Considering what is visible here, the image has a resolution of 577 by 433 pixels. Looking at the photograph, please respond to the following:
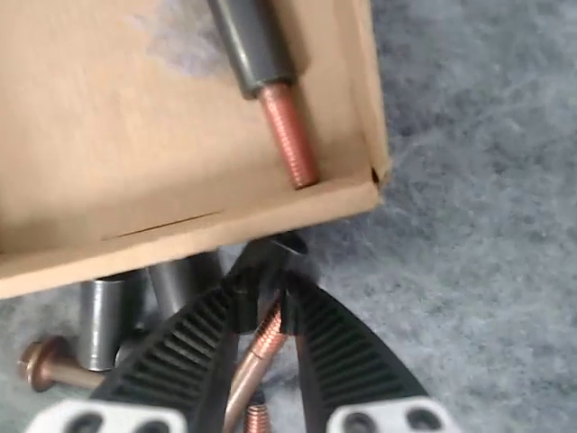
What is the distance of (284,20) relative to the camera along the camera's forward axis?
0.419 feet

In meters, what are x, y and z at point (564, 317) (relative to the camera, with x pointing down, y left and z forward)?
(0.030, -0.079, 0.120)

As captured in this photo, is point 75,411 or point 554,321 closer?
point 75,411

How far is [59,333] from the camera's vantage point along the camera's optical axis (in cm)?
16.6

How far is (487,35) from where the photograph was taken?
0.383 feet

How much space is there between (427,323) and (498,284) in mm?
24

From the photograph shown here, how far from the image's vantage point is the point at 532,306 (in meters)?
0.122

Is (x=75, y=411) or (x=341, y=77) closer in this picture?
(x=75, y=411)

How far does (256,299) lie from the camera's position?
4.50 inches

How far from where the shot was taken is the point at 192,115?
0.457 feet

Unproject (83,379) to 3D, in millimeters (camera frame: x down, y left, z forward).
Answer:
(61, 81, 153)

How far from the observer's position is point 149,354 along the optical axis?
0.089 m

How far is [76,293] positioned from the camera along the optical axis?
0.533ft

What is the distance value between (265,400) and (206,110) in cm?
10.2

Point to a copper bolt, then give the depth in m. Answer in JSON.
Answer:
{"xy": [257, 346], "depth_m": 0.131}

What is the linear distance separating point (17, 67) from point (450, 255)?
0.565 feet

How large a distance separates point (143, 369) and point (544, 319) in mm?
112
